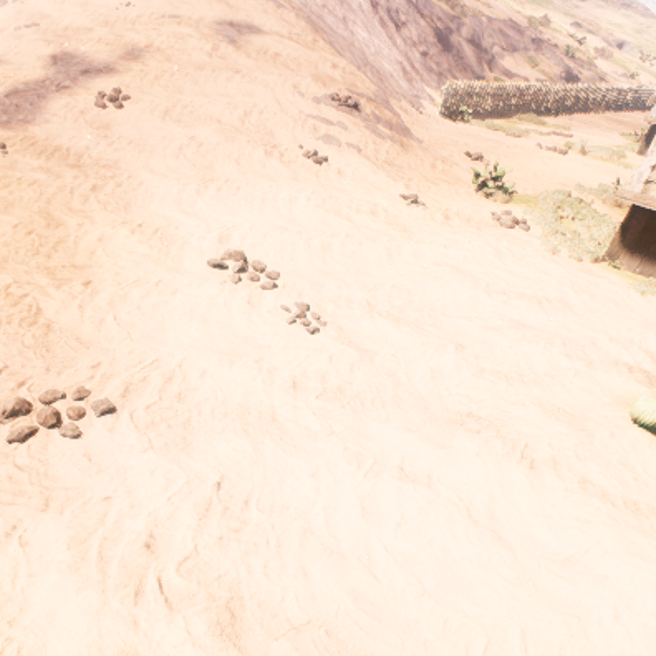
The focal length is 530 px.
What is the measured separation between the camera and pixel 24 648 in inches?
83.4

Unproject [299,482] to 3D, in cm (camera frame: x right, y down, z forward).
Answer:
(-21, 108, 354)

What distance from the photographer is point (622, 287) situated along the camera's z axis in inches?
322

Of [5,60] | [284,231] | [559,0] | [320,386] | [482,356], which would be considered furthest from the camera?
[559,0]

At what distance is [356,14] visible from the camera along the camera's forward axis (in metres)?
19.4

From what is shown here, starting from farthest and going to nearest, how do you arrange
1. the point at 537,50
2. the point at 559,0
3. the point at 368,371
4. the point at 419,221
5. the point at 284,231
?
1. the point at 559,0
2. the point at 537,50
3. the point at 419,221
4. the point at 284,231
5. the point at 368,371

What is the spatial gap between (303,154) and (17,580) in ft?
28.2

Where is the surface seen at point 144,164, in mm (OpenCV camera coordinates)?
(-2727, -2343, 7929)

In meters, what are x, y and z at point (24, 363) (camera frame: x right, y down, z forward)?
(-2.41, 0.28, 3.92)

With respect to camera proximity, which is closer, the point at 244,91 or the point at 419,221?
the point at 419,221

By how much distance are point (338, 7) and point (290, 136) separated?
10.7 meters

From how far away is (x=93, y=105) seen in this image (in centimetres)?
930

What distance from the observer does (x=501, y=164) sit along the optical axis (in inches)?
554

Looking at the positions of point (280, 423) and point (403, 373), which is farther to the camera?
point (403, 373)

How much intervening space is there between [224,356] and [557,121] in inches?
866

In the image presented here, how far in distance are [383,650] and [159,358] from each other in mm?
2845

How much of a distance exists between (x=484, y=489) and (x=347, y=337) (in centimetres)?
211

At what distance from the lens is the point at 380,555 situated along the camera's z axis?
10.4ft

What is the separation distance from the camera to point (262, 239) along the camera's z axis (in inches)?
273

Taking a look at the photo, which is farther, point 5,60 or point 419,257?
point 5,60

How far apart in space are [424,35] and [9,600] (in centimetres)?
2634

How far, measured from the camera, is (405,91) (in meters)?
18.5

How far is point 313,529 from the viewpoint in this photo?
127 inches
